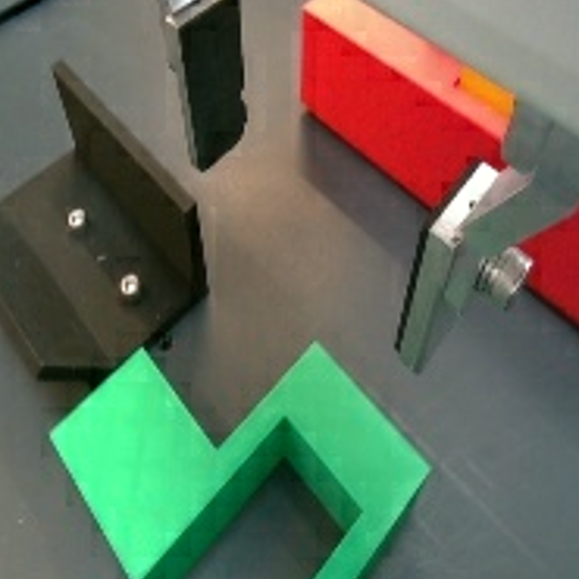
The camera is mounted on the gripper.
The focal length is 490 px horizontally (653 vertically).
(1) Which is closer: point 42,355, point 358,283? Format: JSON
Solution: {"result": "point 42,355"}
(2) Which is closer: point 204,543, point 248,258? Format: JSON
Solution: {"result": "point 204,543"}
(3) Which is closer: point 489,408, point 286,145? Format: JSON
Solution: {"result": "point 489,408"}
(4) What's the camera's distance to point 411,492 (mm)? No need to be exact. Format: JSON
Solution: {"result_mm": 178}
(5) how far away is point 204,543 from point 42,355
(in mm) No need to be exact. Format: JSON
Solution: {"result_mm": 88}
